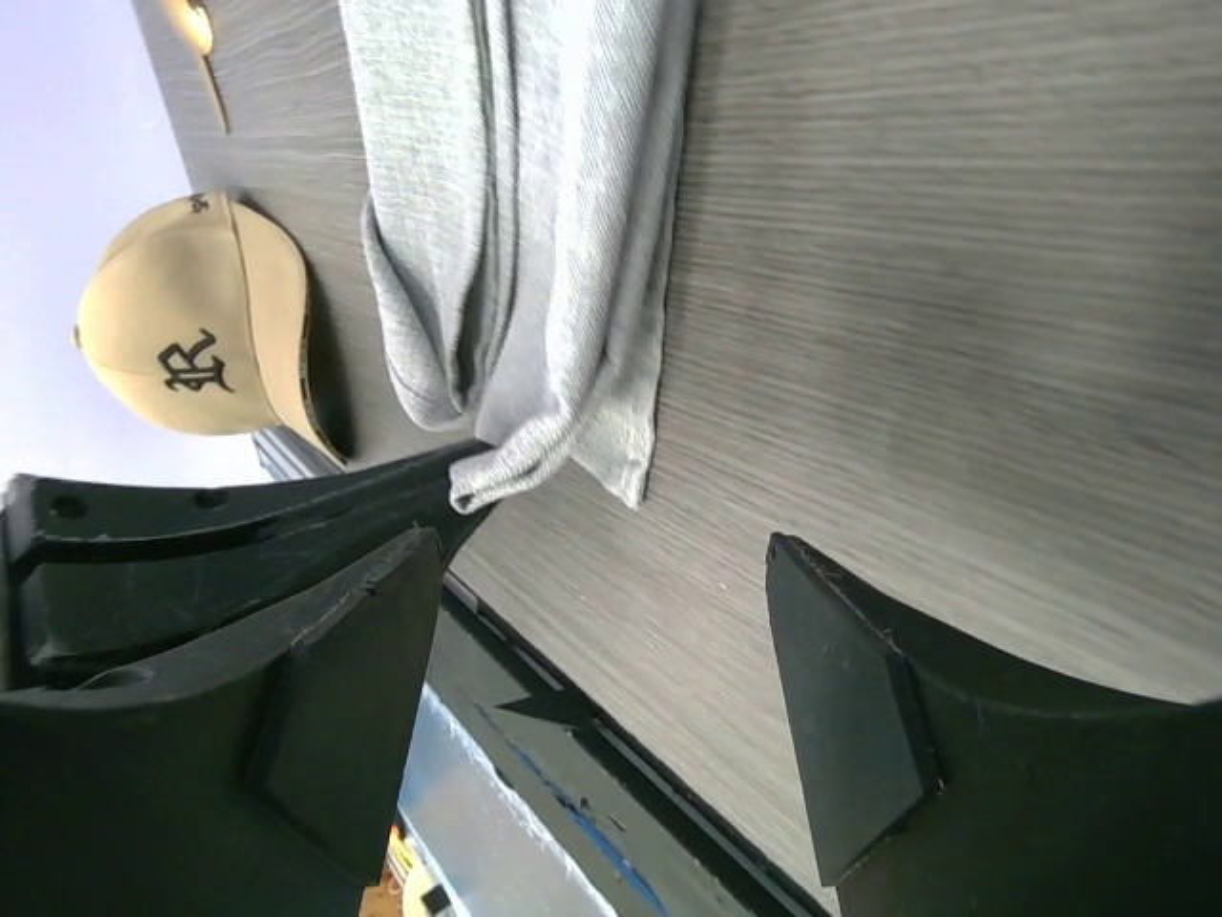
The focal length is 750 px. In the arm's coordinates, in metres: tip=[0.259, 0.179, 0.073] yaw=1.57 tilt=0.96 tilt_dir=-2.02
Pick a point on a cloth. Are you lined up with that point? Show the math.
Cloth: at (524, 119)
Going straight down, the gripper lands at: (803, 456)
Offset right in the image ≈ -0.105 m
Offset up in the image ≈ 0.069 m
Image right, in the arm's axes = (cos(yaw), sin(yaw)) = (cos(1.57), sin(1.57)) = (0.001, 1.000)
Image up, in the arm's axes = (-sin(yaw), cos(yaw)) = (-1.000, 0.001)
Move = offset right * image right + offset up * image up = -0.105 * (0.001, 1.000) + 0.069 * (-1.000, 0.001) = (-0.069, -0.105) m
Target = tip + move = (0.259, 0.179) + (-0.069, -0.105) = (0.190, 0.074) m
Distance to move = sqrt((-0.069)^2 + (-0.105)^2) = 0.126 m
Lined up (within 0.02 m)? 0.126 >= 0.02, so no
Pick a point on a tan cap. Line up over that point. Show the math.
Tan cap: at (193, 323)
Going straight down, the gripper lands at: (803, 456)
Offset right in the image ≈ -0.434 m
Offset up in the image ≈ -0.072 m, after correcting for the viewing angle (in raw pixels, the point is above the landing spot)
Image right, in the arm's axes = (cos(yaw), sin(yaw)) = (cos(1.57), sin(1.57)) = (0.001, 1.000)
Image up, in the arm's axes = (-sin(yaw), cos(yaw)) = (-1.000, 0.001)
Move = offset right * image right + offset up * image up = -0.434 * (0.001, 1.000) + (-0.072) * (-1.000, 0.001) = (0.072, -0.434) m
Target = tip + move = (0.259, 0.179) + (0.072, -0.434) = (0.331, -0.255) m
Distance to move = sqrt(0.072^2 + (-0.434)^2) = 0.440 m
Already lined up (within 0.02 m)? 0.440 >= 0.02, so no
